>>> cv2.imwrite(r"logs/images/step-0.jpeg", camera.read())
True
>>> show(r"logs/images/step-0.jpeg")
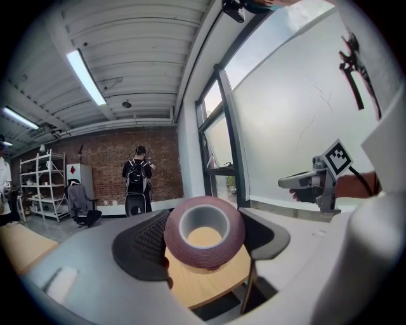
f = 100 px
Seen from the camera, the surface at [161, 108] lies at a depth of 2.4 m.
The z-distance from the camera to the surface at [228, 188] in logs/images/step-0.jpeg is 1.5 m.
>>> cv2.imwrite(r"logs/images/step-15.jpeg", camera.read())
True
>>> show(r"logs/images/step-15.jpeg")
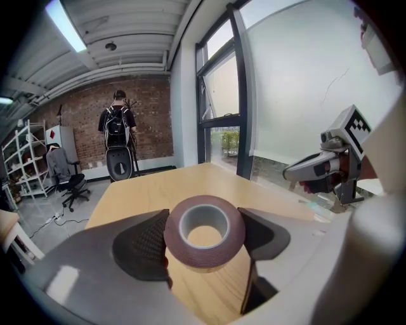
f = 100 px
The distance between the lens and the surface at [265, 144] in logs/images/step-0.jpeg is 0.8 m.
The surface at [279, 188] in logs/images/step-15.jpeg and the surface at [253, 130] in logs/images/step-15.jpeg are 0.5 m apart.
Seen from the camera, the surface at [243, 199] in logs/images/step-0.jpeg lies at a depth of 0.9 m.
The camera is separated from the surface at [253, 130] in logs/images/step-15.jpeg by 0.7 m.
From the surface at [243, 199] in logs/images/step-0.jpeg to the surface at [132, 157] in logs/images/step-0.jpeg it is 2.8 m.
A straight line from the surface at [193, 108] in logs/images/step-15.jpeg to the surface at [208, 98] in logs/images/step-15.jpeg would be 0.3 m long.
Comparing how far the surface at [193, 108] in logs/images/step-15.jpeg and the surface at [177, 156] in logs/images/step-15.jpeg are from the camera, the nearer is the surface at [193, 108] in logs/images/step-15.jpeg.
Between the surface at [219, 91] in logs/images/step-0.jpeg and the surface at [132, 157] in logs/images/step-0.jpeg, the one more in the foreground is the surface at [219, 91] in logs/images/step-0.jpeg.
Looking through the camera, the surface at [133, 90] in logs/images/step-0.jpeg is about 1.5 m away.
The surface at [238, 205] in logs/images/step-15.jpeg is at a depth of 0.3 m.
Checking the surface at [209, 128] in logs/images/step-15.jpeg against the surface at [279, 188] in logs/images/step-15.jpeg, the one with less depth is the surface at [279, 188] in logs/images/step-15.jpeg.
